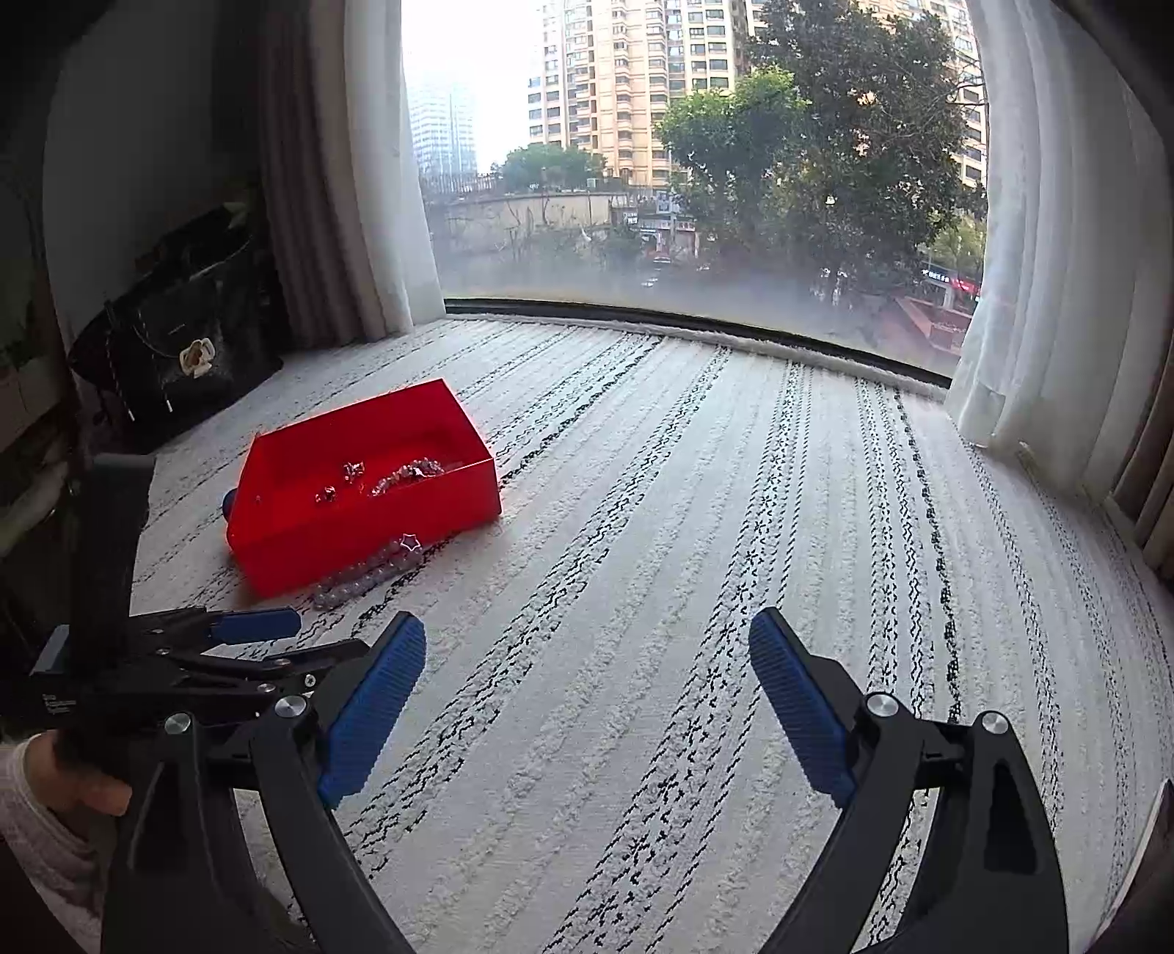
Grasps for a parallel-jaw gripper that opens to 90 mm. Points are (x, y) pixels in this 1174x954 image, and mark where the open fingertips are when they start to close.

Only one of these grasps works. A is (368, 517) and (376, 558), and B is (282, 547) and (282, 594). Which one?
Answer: A

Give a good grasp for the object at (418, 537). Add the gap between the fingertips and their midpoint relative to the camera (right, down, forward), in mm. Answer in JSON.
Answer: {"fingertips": [[440, 435], [479, 423]], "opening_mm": 37, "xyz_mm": [-111, -54, 396]}

